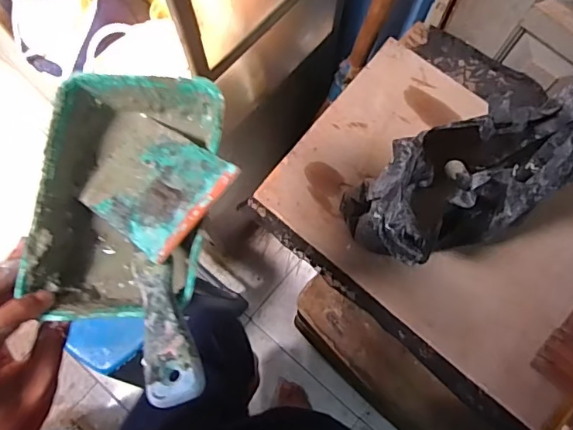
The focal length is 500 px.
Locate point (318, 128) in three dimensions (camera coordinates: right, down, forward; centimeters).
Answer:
(4.6, -12.3, 71.8)

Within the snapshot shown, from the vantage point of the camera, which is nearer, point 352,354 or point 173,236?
point 173,236

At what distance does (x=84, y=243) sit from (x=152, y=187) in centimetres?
7.6

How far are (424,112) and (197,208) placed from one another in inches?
19.25

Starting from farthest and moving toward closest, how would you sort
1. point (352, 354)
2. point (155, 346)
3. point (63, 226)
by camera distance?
point (352, 354)
point (63, 226)
point (155, 346)

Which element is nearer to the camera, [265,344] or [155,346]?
[155,346]

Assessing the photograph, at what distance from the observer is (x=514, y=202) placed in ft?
1.56

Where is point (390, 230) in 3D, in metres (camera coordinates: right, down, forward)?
(0.084, 0.013, 0.405)

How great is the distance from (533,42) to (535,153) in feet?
0.82

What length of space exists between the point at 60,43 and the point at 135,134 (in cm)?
48.2

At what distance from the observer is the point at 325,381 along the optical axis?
4.456 feet

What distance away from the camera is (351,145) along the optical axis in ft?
2.34

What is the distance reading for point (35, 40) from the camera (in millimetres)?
767

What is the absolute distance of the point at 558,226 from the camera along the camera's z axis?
676 mm

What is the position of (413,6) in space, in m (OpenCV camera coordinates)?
(0.192, -0.314, 0.757)

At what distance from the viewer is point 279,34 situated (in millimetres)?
742

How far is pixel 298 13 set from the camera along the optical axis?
0.74 meters

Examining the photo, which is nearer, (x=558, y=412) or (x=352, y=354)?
(x=558, y=412)

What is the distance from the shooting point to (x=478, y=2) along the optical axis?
2.232ft

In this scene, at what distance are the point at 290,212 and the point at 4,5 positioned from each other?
561 millimetres

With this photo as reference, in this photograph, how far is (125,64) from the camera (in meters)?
0.77

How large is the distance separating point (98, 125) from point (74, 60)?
0.45 meters

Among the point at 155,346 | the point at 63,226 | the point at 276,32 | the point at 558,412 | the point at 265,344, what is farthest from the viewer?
the point at 265,344
